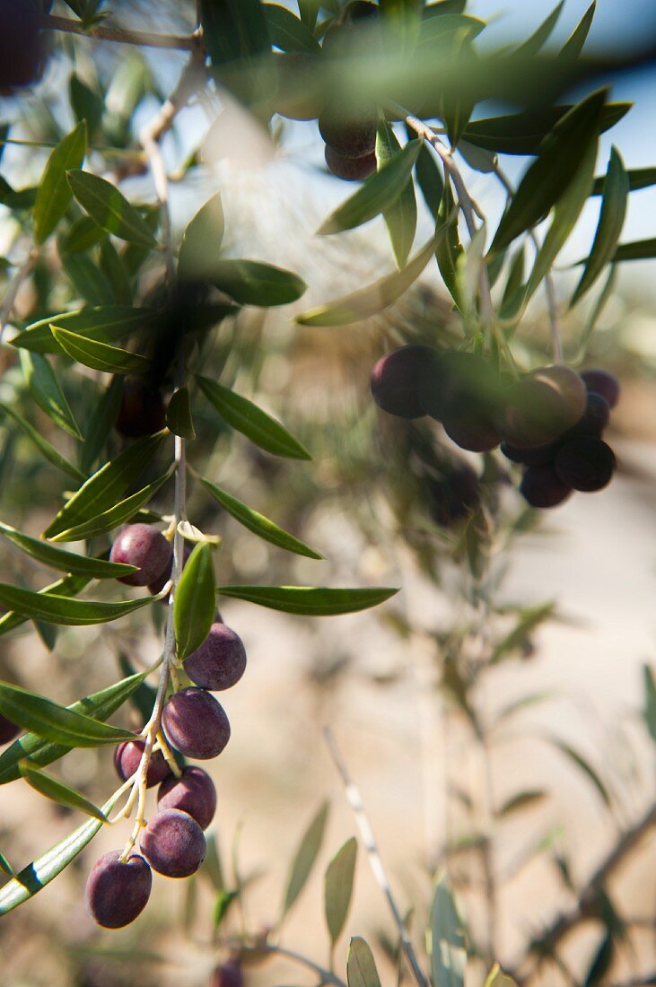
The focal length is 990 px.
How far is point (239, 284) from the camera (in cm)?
30.2
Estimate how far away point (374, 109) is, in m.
0.271
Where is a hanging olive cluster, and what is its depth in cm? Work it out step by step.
Pixel: (509, 415)
Edge pixels: (375, 366), (614, 455)
Size in the image = √((614 − 375)² + (455 − 366)²) = 255 px
True size ≈ 7.1 cm
Depth = focal length × true size ÷ size in the image = 990 × 7.1 ÷ 255 = 27.6 cm
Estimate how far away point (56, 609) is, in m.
0.265
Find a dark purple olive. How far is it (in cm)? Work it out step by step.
Pixel: (118, 889)
Edge pixels: (102, 926), (135, 854)
Size in the image = √((135 − 102)² + (926 − 854)²) = 79 px
True size ≈ 2.0 cm
Depth = focal length × true size ÷ size in the image = 990 × 2.0 ÷ 79 = 25.1 cm
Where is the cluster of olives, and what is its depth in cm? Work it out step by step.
Pixel: (187, 738)
Edge pixels: (130, 921), (169, 542)
Size in the image = √((169 − 130)² + (921 − 542)²) = 381 px
True size ≈ 9.7 cm
Depth = focal length × true size ÷ size in the image = 990 × 9.7 ÷ 381 = 25.2 cm
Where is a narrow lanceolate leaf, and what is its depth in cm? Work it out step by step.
Pixel: (310, 598)
Edge pixels: (219, 592), (395, 594)
Size in the image = √((395 − 219)² + (594 − 592)²) = 176 px
True size ≈ 4.9 cm
Depth = focal length × true size ÷ size in the image = 990 × 4.9 ÷ 176 = 27.6 cm
